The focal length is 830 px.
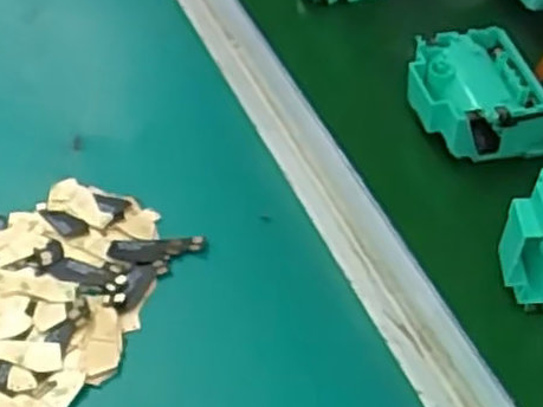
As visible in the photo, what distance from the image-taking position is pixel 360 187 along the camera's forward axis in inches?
17.96

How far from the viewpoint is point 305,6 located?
59.1cm

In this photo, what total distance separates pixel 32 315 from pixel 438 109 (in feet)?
0.77

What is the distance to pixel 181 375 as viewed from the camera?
14.68 inches

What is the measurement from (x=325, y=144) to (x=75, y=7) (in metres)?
0.21

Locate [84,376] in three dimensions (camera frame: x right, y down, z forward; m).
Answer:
(-0.081, 0.075, 0.361)

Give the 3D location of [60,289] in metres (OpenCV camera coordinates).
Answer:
(-0.099, 0.040, 0.394)

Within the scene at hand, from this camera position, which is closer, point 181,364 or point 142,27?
point 181,364

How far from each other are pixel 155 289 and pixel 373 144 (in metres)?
0.17

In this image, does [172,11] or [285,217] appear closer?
[285,217]

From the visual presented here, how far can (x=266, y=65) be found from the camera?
1.739ft

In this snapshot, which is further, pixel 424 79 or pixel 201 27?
pixel 201 27

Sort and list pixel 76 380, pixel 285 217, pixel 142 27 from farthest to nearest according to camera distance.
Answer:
pixel 142 27 → pixel 285 217 → pixel 76 380

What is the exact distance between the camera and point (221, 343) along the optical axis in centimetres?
38.5

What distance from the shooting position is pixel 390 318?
39.2 cm

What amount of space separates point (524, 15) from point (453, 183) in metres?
0.18

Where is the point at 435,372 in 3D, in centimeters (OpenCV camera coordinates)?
(7.5, 7.7, 37.2)

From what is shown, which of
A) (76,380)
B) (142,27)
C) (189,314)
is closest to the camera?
(76,380)

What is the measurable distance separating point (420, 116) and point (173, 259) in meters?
0.16

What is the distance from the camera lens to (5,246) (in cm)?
41.5

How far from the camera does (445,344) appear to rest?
1.257 ft

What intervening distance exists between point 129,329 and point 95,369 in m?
0.03

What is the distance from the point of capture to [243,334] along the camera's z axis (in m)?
0.39
